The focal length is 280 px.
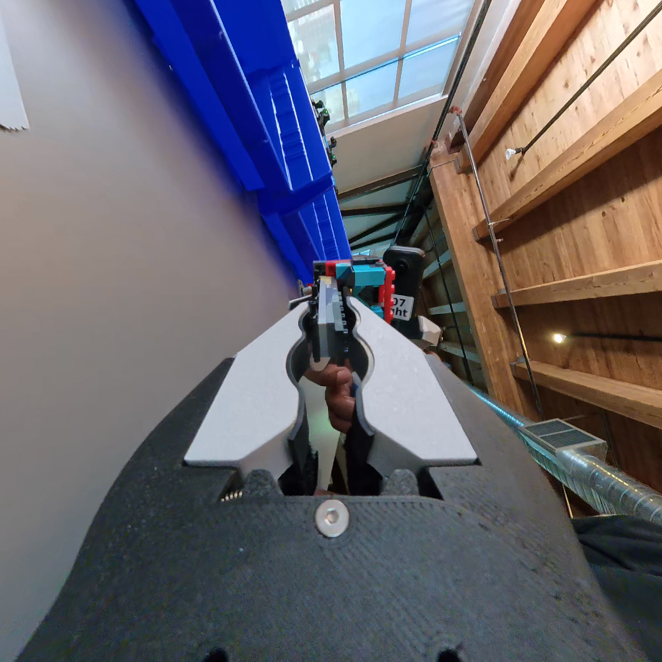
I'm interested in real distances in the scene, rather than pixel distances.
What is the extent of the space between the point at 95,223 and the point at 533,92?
4.688 metres

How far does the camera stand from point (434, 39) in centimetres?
300.8

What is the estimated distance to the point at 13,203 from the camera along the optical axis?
85mm

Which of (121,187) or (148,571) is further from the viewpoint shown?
(121,187)

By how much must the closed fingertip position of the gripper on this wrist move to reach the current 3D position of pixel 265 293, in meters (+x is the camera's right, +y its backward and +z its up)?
(-0.070, -0.145, 0.024)

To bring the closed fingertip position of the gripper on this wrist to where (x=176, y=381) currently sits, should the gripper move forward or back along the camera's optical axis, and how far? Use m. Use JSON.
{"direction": "back", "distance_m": 0.021}

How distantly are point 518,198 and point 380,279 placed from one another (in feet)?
14.163

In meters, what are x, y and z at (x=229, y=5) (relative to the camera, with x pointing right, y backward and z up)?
(-0.135, -0.368, 0.431)

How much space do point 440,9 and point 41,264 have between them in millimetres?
4248

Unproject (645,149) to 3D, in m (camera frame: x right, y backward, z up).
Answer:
(2.530, -2.236, 1.464)

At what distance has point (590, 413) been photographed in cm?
344.9

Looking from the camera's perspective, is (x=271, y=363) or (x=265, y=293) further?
(x=265, y=293)

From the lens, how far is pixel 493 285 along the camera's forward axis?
477.5cm

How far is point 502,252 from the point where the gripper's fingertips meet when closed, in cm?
542.3

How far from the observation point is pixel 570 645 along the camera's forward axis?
0.123ft

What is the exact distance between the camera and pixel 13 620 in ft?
0.203

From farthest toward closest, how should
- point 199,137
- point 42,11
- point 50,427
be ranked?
1. point 199,137
2. point 42,11
3. point 50,427

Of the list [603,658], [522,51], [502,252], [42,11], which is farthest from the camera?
[502,252]

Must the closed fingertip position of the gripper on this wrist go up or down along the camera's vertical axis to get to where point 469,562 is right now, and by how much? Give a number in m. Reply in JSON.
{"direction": "down", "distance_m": 0.054}

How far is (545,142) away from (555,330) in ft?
7.639

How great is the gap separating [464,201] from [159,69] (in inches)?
221.23

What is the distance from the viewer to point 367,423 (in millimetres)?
72

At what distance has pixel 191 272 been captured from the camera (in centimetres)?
17.1

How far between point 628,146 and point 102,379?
147.28 inches

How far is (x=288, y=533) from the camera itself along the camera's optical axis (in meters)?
0.048

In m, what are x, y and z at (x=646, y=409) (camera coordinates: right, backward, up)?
(2.836, -2.498, -0.709)

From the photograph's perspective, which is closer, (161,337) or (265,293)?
(161,337)
